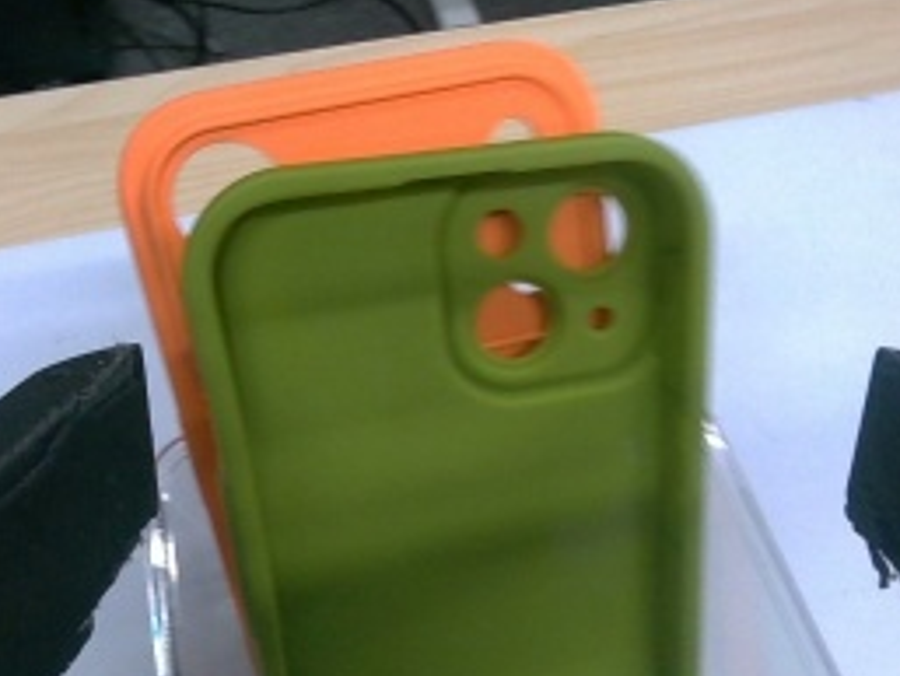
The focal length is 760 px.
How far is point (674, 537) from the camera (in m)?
0.13
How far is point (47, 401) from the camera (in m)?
0.07
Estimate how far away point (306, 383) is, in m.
0.12
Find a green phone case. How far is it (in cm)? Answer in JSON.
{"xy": [464, 488], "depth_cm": 12.7}
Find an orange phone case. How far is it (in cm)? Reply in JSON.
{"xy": [358, 110], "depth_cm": 11.7}
